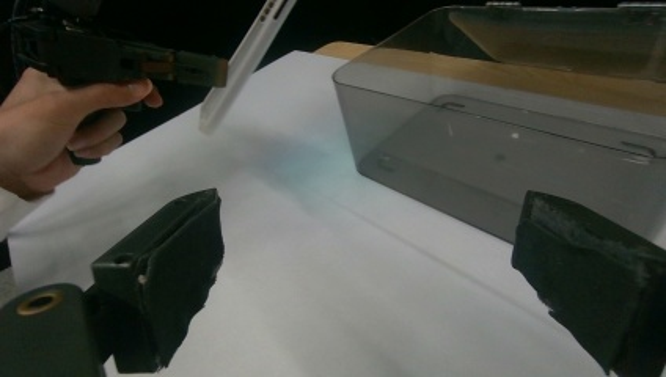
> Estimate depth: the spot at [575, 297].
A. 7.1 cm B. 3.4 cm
A.
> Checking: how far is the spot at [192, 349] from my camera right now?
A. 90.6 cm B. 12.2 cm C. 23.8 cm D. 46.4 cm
C.
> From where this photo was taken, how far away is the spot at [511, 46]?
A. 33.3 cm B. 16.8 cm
A.
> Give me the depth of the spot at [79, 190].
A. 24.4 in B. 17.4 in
B.
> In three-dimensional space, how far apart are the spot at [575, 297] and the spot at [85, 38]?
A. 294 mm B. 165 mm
A.
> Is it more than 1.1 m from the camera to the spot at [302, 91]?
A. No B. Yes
A.
